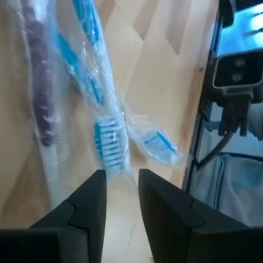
Q: distance from camera to the little open @ (122, 191)?
(A) 147 mm
(B) 299 mm
A: (A)
Q: what is distance between the spot at pixel (129, 90) and the little open @ (122, 191)
(A) 39 mm
(B) 185 mm
(C) 65 mm
(D) 110 mm
A: (C)
Q: Which has the larger depth value, the spot at pixel (142, 135) or the spot at pixel (166, 46)?
(A) the spot at pixel (142, 135)
(B) the spot at pixel (166, 46)
A: (B)
Q: Need depth of the spot at pixel (129, 90) from the camera.
(A) 157 mm
(B) 31 mm
(C) 91 mm
(D) 53 mm
A: (A)
